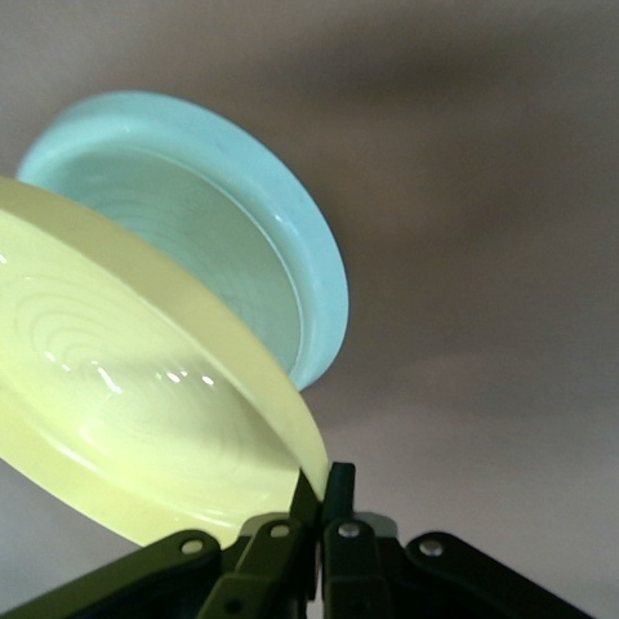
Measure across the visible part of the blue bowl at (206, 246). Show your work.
True span ≈ 15.4 cm
Edges: (69, 108), (347, 318)
Span in the image = √((347 - 69)² + (318 - 108)²) = 348 px
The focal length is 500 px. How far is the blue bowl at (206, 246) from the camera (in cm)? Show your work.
Distance = focal length · true span / span in the image = 500 · 15.4 / 348 = 22.1 cm
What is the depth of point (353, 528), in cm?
11.7
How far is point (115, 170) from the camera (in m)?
0.206
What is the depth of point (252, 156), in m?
0.199
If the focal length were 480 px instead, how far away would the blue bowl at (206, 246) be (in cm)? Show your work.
Distance = focal length · true span / span in the image = 480 · 15.4 / 348 = 21.2 cm
